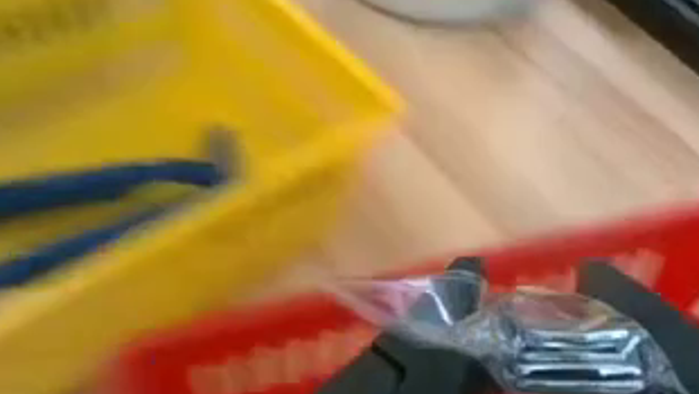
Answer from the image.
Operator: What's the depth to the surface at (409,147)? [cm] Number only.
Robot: 26.8
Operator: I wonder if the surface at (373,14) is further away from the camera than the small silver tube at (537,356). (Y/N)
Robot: Y
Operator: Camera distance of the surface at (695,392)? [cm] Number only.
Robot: 6.3
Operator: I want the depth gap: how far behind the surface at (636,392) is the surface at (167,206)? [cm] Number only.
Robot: 16.5
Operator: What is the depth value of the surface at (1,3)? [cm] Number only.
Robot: 23.1
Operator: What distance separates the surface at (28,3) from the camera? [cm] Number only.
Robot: 23.6
